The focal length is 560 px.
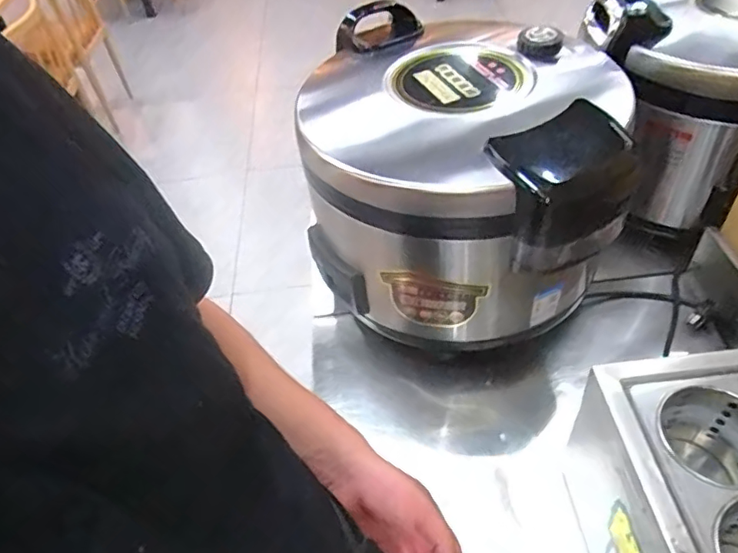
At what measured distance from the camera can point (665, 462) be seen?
1.617 ft

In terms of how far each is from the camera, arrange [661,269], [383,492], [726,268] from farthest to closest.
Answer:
[661,269] > [726,268] > [383,492]

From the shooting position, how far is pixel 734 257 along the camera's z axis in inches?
33.81

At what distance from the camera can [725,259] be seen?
87.3cm

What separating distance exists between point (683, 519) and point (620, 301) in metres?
0.511

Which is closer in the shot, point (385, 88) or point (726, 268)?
point (385, 88)

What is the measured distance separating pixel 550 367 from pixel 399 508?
1.468 ft

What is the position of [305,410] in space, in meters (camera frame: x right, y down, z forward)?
(-0.057, 0.120, 0.502)

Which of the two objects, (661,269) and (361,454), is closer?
(361,454)

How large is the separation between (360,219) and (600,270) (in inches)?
18.54

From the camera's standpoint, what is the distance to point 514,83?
776 mm

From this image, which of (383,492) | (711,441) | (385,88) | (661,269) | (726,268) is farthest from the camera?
(661,269)

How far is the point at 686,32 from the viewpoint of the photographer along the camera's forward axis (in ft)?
3.016

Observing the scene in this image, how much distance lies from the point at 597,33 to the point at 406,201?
52.7 centimetres

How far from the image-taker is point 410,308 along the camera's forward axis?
2.533 ft

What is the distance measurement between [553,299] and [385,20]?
0.538 m

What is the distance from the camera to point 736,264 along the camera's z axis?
0.854 meters

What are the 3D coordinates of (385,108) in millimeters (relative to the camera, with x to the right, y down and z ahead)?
(24, -236, 800)

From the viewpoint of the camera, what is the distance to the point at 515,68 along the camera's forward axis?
781mm

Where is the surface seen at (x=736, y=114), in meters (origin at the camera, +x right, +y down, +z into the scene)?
(0.520, -0.230, 0.783)

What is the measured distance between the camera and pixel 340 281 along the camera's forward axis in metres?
0.812

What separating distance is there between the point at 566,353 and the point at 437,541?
0.460m

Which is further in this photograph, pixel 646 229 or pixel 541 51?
pixel 646 229
